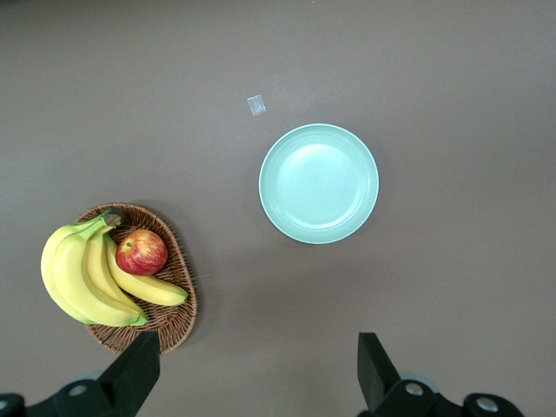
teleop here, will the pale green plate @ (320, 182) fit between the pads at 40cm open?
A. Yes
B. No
A. Yes
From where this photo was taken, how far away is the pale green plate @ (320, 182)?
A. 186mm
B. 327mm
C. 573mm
C. 573mm
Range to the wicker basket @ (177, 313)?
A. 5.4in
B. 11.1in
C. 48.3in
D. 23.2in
D. 23.2in
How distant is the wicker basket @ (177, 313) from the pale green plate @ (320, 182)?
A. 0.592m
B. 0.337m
B. 0.337m
